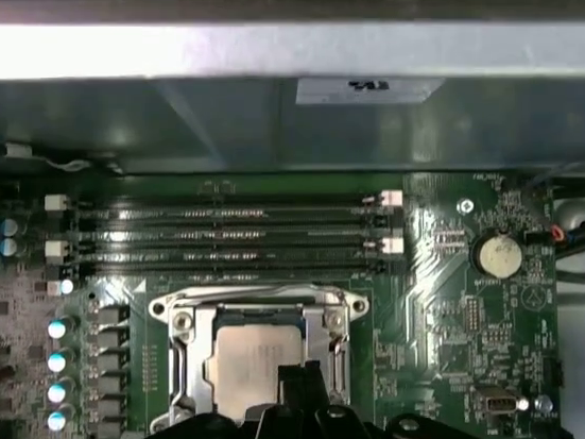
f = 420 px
Depth of the cpu located at column 246, row 368 from the viewer?
7.4 inches.

Which is closest to the camera between pixel column 168, row 432 and pixel column 492, row 387?
Pixel column 168, row 432.

Guess how far pixel column 56, row 351 is from the lens.
7.5 inches.

Which has the larger distance to the camera, pixel column 508, row 398 or pixel column 575, row 298?
Pixel column 575, row 298.

